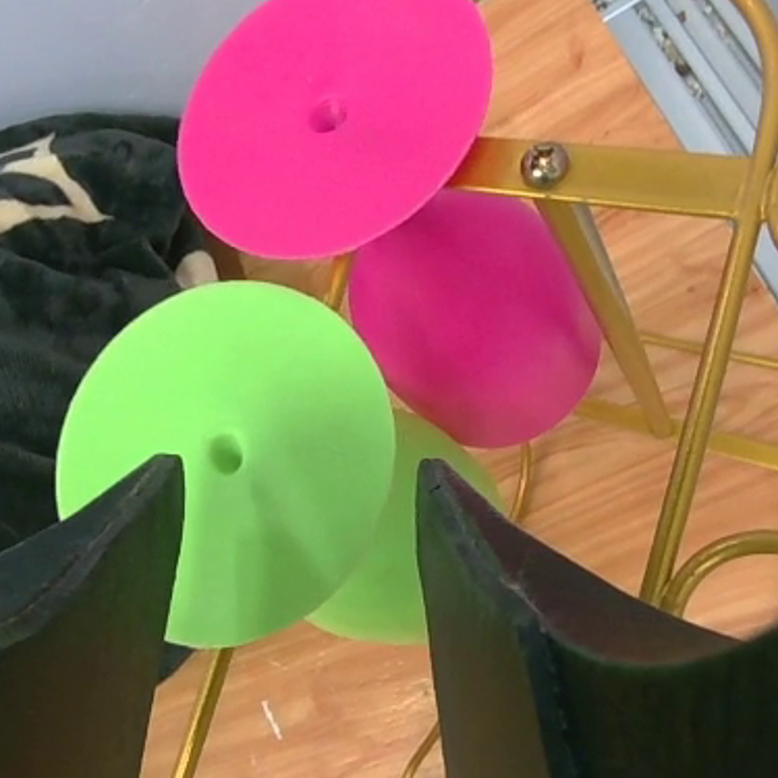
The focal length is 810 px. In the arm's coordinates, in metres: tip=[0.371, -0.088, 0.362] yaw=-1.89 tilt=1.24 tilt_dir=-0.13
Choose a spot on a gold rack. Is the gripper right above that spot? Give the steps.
Gold rack: at (741, 191)
Spot straight below the gripper: (314, 486)
Gap right in the image ~ 0.080 m
Gap up in the image ~ 0.047 m
Image right, in the arm's axes = (cos(yaw), sin(yaw)) = (cos(-1.89), sin(-1.89)) = (-0.314, -0.949)
Image up, in the arm's axes = (-sin(yaw), cos(yaw)) = (0.949, -0.314)
Move = gap right * image right + gap up * image up = 0.080 * (-0.314, -0.949) + 0.047 * (0.949, -0.314) = (0.019, -0.091) m
Target = tip + move = (0.371, -0.088) + (0.019, -0.091) = (0.390, -0.179) m
Distance to move = sqrt(0.019**2 + (-0.091)**2) = 0.093 m
Lined up (within 0.02 m)? 0.093 >= 0.02, so no
